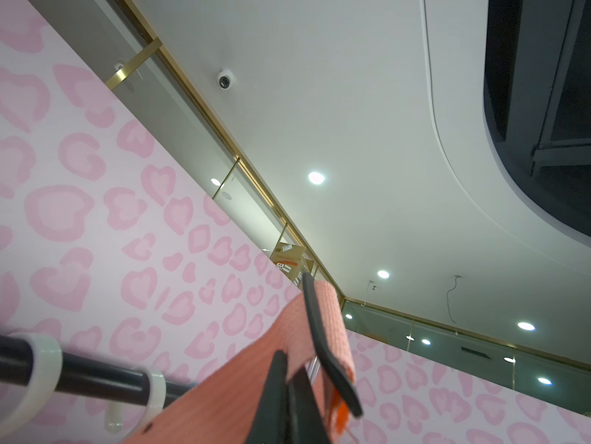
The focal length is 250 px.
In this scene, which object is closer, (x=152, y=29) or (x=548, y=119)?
(x=548, y=119)

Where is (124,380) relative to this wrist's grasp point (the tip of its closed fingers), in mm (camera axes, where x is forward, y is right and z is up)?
(69, -113, -51)

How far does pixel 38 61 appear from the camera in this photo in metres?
0.29

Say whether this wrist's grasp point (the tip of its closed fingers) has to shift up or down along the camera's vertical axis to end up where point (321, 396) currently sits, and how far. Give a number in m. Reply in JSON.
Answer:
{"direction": "down", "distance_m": 0.018}

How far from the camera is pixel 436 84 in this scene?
1169mm

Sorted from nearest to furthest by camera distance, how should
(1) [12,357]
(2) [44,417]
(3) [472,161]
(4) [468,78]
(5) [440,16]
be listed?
(1) [12,357] → (2) [44,417] → (5) [440,16] → (4) [468,78] → (3) [472,161]

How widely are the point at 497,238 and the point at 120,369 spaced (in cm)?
213.6

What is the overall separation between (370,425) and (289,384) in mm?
824

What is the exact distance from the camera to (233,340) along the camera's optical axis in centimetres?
57.1

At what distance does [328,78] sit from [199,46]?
84.8 cm

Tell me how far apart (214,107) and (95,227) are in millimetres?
1790

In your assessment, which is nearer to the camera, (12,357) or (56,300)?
(12,357)

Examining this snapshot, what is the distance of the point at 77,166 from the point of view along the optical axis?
1.057 ft

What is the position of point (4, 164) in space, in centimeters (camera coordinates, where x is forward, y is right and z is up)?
(26.9, -33.2, 6.1)

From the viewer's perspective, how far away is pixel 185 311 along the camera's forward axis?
1.540 ft

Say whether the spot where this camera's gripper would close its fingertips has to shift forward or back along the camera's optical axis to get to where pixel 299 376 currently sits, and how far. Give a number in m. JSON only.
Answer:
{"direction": "back", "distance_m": 0.017}

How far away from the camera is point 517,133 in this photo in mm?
1532

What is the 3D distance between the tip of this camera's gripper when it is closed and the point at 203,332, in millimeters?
477

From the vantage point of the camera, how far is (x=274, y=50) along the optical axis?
1354 millimetres

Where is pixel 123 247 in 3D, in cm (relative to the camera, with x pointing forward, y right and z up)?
(37.5, -26.6, -3.7)

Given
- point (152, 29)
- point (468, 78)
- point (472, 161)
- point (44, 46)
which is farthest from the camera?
point (152, 29)

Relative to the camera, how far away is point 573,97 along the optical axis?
4.427 feet

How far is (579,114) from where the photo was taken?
1392 millimetres

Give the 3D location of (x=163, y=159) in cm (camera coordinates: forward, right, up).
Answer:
(41.4, -22.5, 10.0)

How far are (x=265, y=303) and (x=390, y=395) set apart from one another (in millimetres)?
447

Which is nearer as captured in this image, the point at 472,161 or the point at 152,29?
the point at 472,161

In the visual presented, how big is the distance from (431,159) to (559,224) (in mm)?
800
